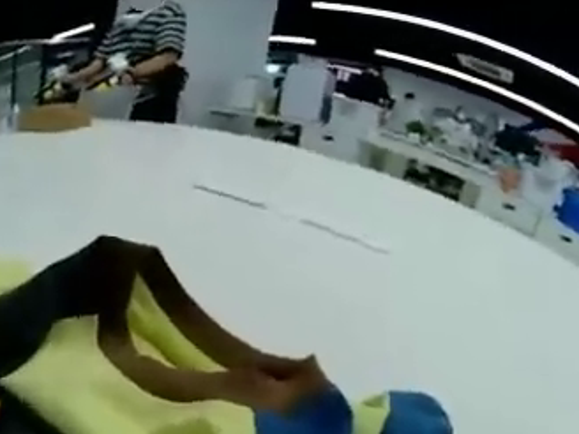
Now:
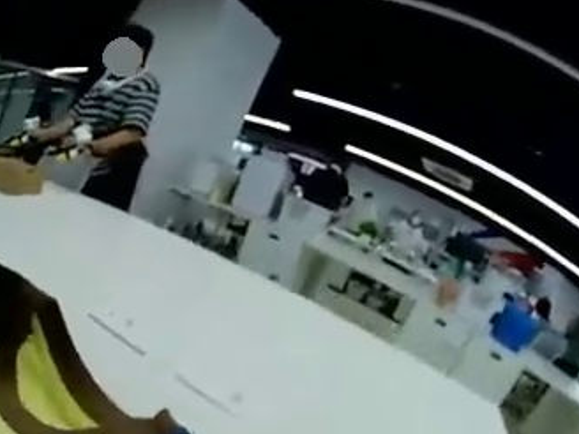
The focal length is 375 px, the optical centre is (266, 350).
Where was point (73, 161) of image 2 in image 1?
[115, 88]
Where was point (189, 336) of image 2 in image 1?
[298, 198]
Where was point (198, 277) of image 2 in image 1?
[281, 161]
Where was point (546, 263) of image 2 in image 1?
out of view
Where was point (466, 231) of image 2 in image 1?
[515, 125]
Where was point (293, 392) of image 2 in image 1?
[413, 237]
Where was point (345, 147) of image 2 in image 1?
[375, 52]
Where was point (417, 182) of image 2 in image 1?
[456, 79]
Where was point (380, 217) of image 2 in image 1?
[424, 117]
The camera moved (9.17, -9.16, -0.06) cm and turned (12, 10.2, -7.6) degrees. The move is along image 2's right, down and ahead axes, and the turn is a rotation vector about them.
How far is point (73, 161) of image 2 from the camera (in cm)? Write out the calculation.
In image 1: (115, 88)
Lens distortion: too large to triangulate
Depth by eye ≈ 124.6 cm
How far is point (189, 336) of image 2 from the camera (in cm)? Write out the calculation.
In image 1: (298, 198)
Lens distortion: too large to triangulate
Depth by eye ≈ 57.5 cm
